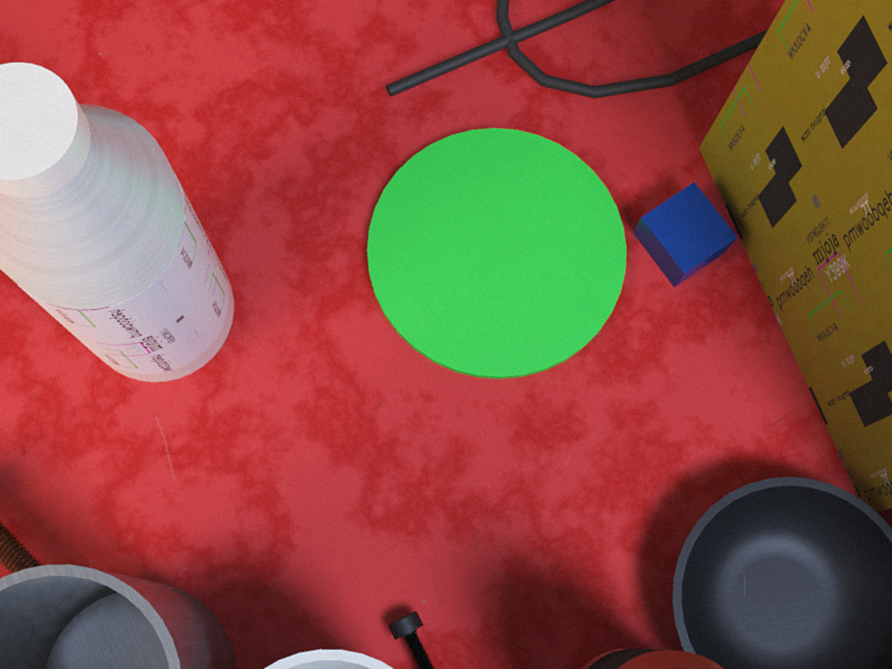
Depth-wise, of the bowl near (787, 580) and the bottle near (105, 232), the nearer is the bottle.
The distance between the lens and the block near (684, 234) is 476 mm.
The estimated depth of the coaster near (496, 253) from the camera is 488 mm.
